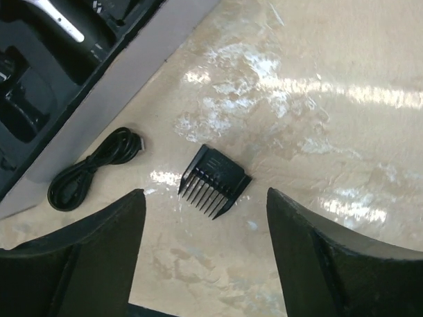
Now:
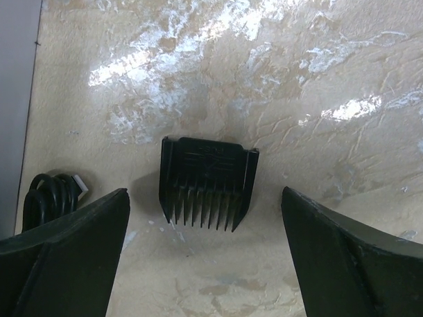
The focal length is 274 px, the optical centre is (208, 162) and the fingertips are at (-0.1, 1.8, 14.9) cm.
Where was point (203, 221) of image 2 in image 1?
[199, 204]
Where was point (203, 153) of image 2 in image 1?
[221, 163]
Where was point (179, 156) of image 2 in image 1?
[206, 158]
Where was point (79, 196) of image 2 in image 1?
[138, 151]
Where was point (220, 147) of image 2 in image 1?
[231, 164]
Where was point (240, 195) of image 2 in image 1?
[228, 199]
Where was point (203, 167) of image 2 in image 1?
[216, 171]
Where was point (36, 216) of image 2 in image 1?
[111, 149]
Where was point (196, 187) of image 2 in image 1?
[206, 181]
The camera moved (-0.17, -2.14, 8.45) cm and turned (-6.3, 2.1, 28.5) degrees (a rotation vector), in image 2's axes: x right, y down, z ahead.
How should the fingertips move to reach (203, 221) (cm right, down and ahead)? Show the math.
In image 1: (199, 204)
Lens distortion: small
With the camera's turn undone = (199, 204) rotated by (6.3, -2.1, -28.5) degrees = (203, 176)
Parallax in y = 176 - 221 = -45 px
Pixels from centre = 176 - 162 = 14 px
Depth = (focal length * move down - pixels from centre * move ahead) / parallax = (274 * (-2.14) - 14 * 8.45) / (-45) = (-586.36 - 118.3) / (-45) = -704.66 / (-45) = 15.7 cm
Right of the camera = (x - centre x) * depth / focal length = (203 - 208) * 15.7 / 274 = -0.3 cm
Down from the camera = (y - centre y) * depth / focal length = (221 - 162) * 15.7 / 274 = 3.4 cm
From the fingertips = (right, down, depth) - fingertips = (-0.3, 3.4, 15.7) - (-0.1, 1.8, 14.9) = (-0.2, 1.6, 0.8) cm
Between the fingers? maybe
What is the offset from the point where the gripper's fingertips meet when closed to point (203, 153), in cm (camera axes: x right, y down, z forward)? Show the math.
In image 1: (221, 163)
Lens distortion: small
With the camera's turn undone = (221, 163) rotated by (6.3, -2.1, -28.5) degrees = (203, 130)
Parallax in y = 130 - 153 = -23 px
Pixels from centre = 130 - 162 = -32 px
Depth = (focal length * move down - pixels from centre * move ahead) / parallax = (274 * (-2.14) - (-32) * 8.45) / (-23) = (-586.36 - (-270.4)) / (-23) = -315.96 / (-23) = 13.7 cm
Right of the camera = (x - centre x) * depth / focal length = (203 - 208) * 13.7 / 274 = -0.2 cm
Down from the camera = (y - centre y) * depth / focal length = (153 - 162) * 13.7 / 274 = -0.5 cm
From the fingertips = (right, down, depth) - fingertips = (-0.2, -0.5, 13.7) - (-0.1, 1.8, 14.9) = (-0.1, -2.3, -1.2) cm
Between the fingers? no
